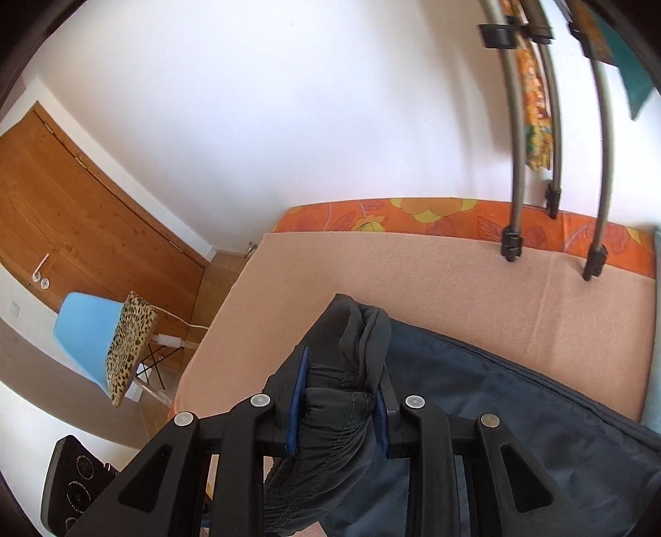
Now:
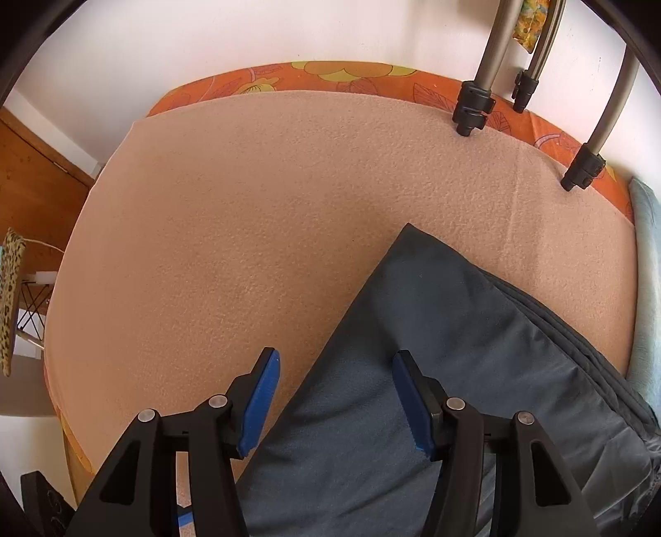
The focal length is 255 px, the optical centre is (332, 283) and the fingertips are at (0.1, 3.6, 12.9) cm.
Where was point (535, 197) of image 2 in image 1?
[557, 298]
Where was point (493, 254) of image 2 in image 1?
[523, 348]
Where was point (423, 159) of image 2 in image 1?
[484, 288]
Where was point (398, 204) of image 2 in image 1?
[467, 324]
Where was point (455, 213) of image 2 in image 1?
[501, 324]
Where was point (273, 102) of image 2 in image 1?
[385, 243]
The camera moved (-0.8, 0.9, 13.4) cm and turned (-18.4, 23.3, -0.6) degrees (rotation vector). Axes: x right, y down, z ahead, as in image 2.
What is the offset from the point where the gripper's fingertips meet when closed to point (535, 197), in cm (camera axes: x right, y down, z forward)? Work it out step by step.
In image 1: (557, 298)
Lens distortion: too large to triangulate
Depth: about 14.7 cm
Right of the camera: about 16.3 cm
Down from the camera: about -7.0 cm
Offset = (right, down, depth) - fingertips = (16.3, -7.0, 14.7) - (0.1, 3.6, 12.9) = (16.2, -10.6, 1.8) cm
Is that point where the fingertips would close? no
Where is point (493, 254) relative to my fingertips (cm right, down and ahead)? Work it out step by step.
In image 1: (523, 348)
Lens distortion: too large to triangulate
Depth: about 14.5 cm
Right of the camera: about 10.8 cm
Down from the camera: about -2.0 cm
Offset = (right, down, depth) - fingertips = (10.8, -2.0, 14.5) - (0.1, 3.6, 12.9) = (10.7, -5.6, 1.6) cm
Is that point where the fingertips would close? no
